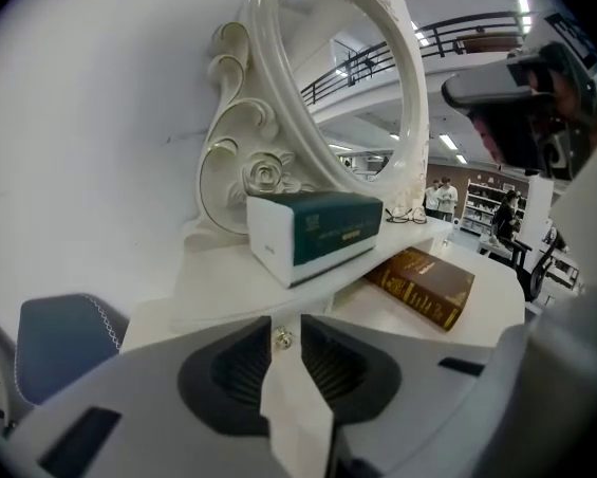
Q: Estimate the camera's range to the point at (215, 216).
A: 19.8 cm.
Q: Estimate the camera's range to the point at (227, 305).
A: 12.1 cm.
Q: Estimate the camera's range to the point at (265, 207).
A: 14.6 cm.
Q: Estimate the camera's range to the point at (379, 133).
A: 389.5 cm.
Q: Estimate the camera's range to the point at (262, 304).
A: 12.6 cm.
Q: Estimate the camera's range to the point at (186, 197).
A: 19.8 cm.
